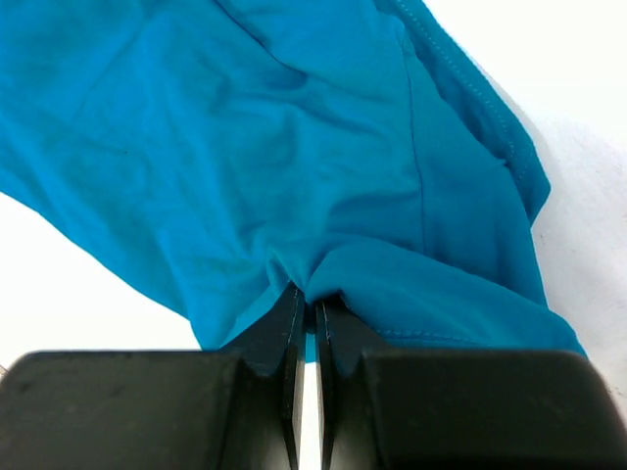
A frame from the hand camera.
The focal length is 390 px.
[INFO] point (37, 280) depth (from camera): 27 cm.
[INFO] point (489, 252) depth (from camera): 18 cm.
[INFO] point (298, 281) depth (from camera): 13 cm.
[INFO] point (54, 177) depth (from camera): 22 cm.
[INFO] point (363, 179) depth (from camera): 17 cm.
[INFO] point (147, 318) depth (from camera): 26 cm.
